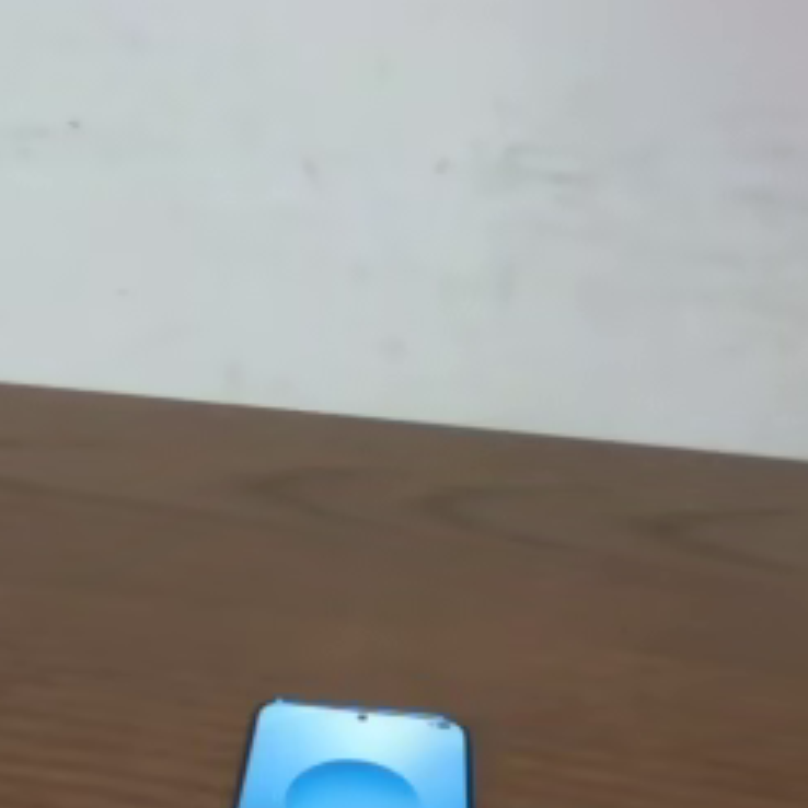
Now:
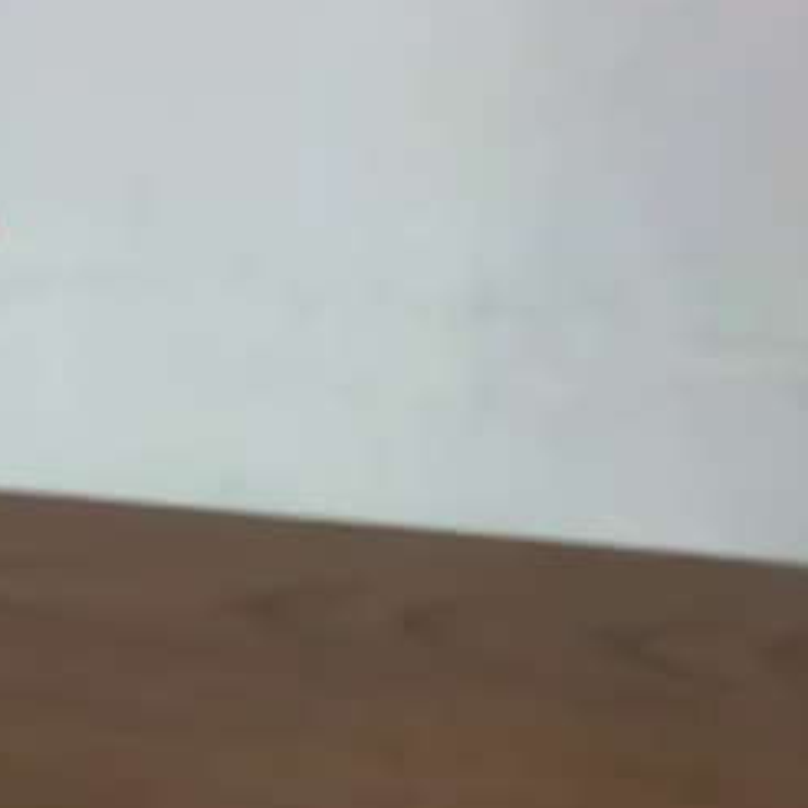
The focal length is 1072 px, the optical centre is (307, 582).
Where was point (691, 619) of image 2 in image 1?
[735, 512]
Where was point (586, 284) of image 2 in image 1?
[619, 145]
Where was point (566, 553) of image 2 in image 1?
[595, 453]
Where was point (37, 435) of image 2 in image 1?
[24, 321]
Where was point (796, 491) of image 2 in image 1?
out of view
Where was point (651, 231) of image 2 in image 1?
[691, 85]
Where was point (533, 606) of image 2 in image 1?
[563, 496]
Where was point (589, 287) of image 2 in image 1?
[623, 149]
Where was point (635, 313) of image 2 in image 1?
[672, 180]
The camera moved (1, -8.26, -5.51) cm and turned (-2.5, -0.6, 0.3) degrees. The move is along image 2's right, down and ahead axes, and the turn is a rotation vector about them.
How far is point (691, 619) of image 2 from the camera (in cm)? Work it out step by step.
In image 1: (735, 512)
Lens distortion: small
Corrected for the turn = (735, 512) rotated by (2.5, 0.6, -0.3) degrees = (749, 462)
Shift in y = 462 - 619 = -157 px
Pixels from centre = 462 - 582 = -120 px
Depth = (focal length × move down - pixels from centre × move ahead) / shift = (1072 × (-8.26) - (-120) × (-5.51)) / (-157) = (-8854.72 - 661.2) / (-157) = -9515.92 / (-157) = 60.6 cm
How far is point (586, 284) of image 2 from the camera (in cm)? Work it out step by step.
In image 1: (619, 145)
Lens distortion: small
Corrected for the turn = (619, 145) rotated by (2.5, 0.6, -0.3) degrees = (635, 86)
Shift in y = 86 - 284 = -198 px
Pixels from centre = 86 - 582 = -496 px
Depth = (focal length × move down - pixels from centre × move ahead) / shift = (1072 × (-8.26) - (-496) × (-5.51)) / (-198) = (-8854.72 - 2732.96) / (-198) = -11587.68 / (-198) = 58.5 cm
